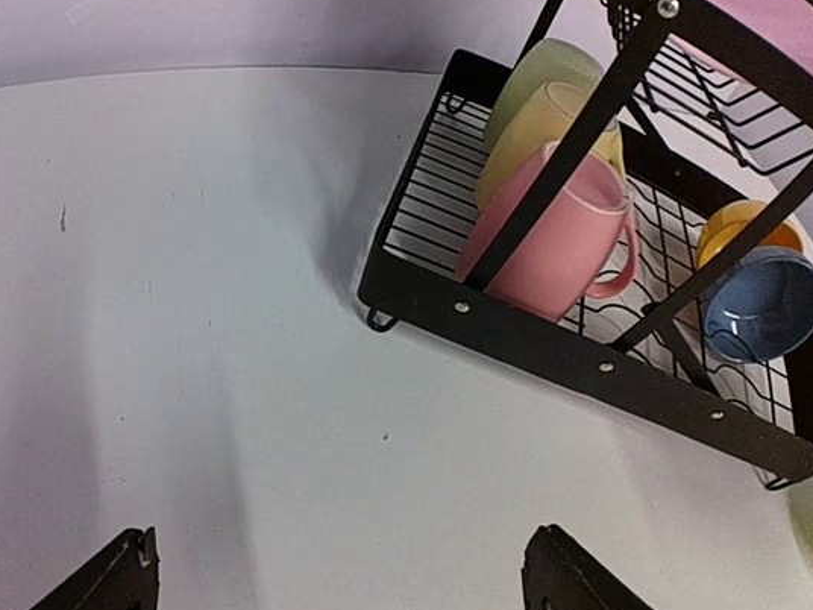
Is the separation between the yellow mug at column 731, row 217 and the tool tip below 20 centimeters? True or false?
False.
how much left or right till im lined up with the pink mug at column 554, row 267
(Unit: centimeters) Count left as positive.
-11.4
How far do I shift left or right to line up with the dish rack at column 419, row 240? (Unit: centimeters) Positive means left.
-5.5
In the direction the gripper is pointing, how far off is the dish rack? (Unit: centimeters)
28.8
From where this photo was taken, how far away is the pink mug at column 554, row 267? (Unit: centimeters)
26.3
